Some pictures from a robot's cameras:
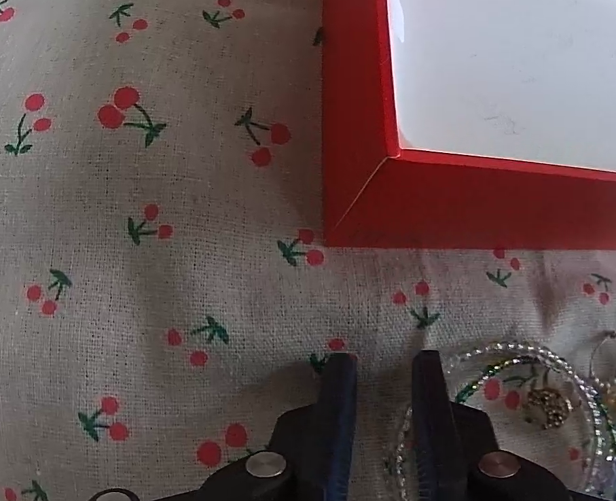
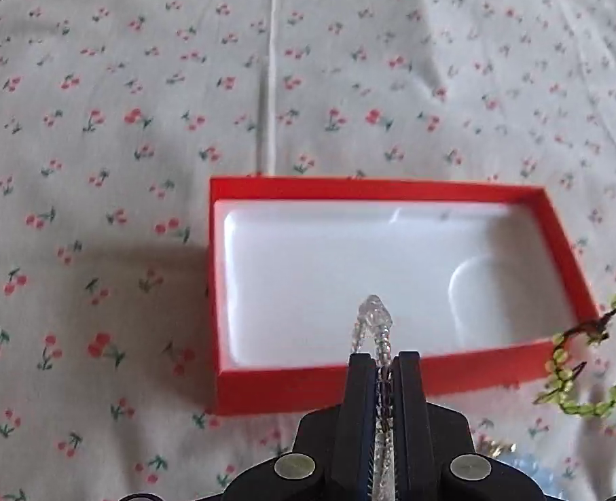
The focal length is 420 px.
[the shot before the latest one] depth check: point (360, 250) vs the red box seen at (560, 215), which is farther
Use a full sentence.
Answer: Of point (360, 250) and the red box seen at (560, 215), the more remote from the camera is point (360, 250).
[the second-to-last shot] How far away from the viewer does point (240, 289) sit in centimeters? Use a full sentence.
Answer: The range from the camera to point (240, 289) is 12.1cm.
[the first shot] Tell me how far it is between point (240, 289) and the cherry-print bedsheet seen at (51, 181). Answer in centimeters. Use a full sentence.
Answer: Point (240, 289) and the cherry-print bedsheet seen at (51, 181) are 5.8cm apart.
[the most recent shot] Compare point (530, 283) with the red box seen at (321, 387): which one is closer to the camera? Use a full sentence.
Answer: Point (530, 283) and the red box seen at (321, 387) differ in depth, and the closer of them is the red box seen at (321, 387).
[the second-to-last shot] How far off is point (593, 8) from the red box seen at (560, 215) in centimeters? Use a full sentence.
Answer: The red box seen at (560, 215) and point (593, 8) are 7.4cm apart.
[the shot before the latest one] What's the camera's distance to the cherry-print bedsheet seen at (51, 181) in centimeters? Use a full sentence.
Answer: The depth of the cherry-print bedsheet seen at (51, 181) is 11.8cm.
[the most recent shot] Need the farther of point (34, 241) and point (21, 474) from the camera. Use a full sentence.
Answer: When point (34, 241) and point (21, 474) are compared by camera distance, the farther is point (34, 241).
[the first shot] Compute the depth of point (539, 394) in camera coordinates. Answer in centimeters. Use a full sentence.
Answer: In camera coordinates, point (539, 394) has a depth of 12.8cm.
